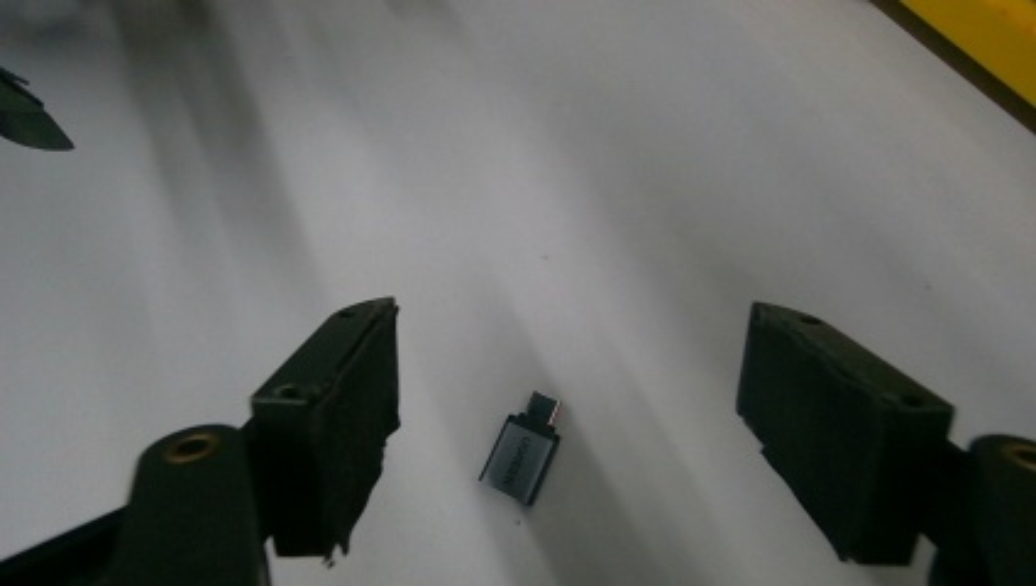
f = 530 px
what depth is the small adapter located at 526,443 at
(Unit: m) 0.132 metres
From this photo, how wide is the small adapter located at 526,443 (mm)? 13 millimetres
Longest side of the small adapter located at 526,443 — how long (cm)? 2.5 centimetres
